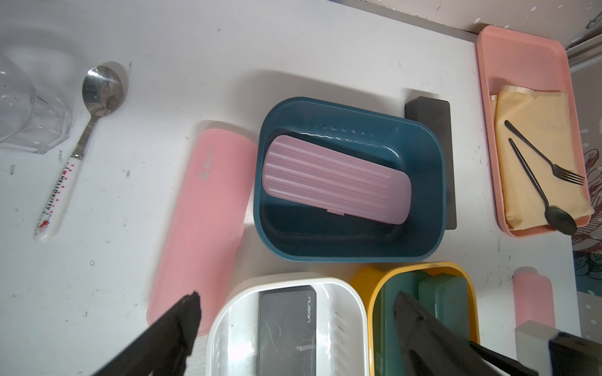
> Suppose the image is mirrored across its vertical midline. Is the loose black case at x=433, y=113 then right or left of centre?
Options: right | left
left
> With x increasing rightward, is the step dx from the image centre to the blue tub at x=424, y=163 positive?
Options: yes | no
yes
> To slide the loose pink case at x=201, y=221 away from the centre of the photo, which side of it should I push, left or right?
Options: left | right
right
